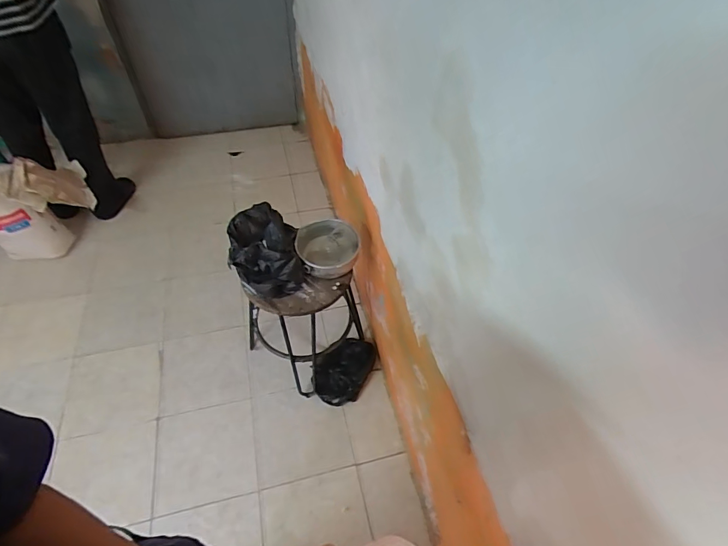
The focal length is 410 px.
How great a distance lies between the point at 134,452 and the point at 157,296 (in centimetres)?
64.6

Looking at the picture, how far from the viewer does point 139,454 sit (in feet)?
4.42

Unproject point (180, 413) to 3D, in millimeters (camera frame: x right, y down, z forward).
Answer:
(-620, 473, 1401)

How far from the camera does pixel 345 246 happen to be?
1225mm

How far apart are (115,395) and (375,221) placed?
107.5 centimetres

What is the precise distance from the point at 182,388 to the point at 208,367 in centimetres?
10.9

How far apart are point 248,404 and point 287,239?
2.065 feet

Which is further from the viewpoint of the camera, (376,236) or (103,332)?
(103,332)

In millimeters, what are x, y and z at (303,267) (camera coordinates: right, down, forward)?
(-173, -16, 1177)

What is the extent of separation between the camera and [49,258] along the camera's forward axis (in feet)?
5.77

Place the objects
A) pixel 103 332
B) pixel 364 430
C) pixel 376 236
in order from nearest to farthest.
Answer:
pixel 376 236
pixel 364 430
pixel 103 332

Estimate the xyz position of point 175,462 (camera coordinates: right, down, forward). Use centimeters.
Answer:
(-59.4, 59.7, 131.0)

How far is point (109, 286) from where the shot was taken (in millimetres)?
1749

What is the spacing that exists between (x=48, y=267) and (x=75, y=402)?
68.5cm

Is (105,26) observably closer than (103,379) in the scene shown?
No

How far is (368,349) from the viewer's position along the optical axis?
4.991 feet

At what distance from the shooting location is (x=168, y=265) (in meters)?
1.85

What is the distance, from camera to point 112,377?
145.2cm

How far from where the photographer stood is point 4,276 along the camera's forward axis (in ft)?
5.75

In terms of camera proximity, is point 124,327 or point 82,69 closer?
point 124,327

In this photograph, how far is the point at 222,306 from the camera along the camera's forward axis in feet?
5.66

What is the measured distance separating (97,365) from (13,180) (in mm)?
728

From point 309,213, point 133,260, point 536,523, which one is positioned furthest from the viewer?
point 309,213
